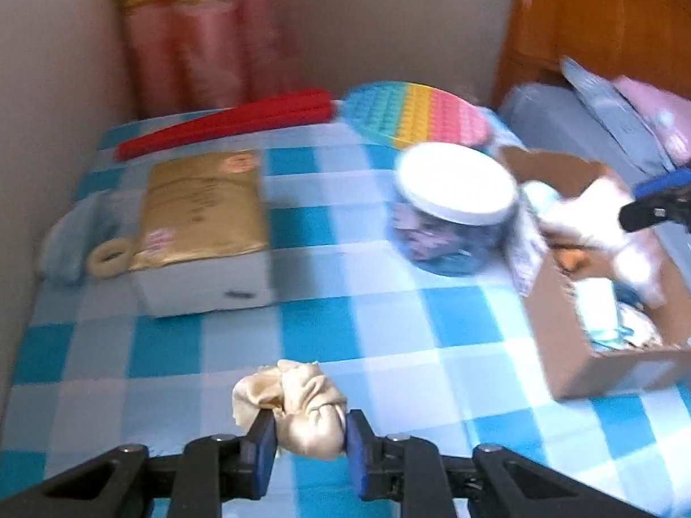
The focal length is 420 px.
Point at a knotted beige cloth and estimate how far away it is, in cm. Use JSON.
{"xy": [303, 409], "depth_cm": 15.2}
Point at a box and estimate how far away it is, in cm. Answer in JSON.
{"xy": [617, 358], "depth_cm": 21.9}
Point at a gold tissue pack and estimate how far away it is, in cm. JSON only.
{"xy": [199, 216], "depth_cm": 29.0}
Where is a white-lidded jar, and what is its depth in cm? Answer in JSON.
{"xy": [456, 188], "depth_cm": 30.2}
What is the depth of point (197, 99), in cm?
59.3
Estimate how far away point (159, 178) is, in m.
0.324
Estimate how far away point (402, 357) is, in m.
0.293
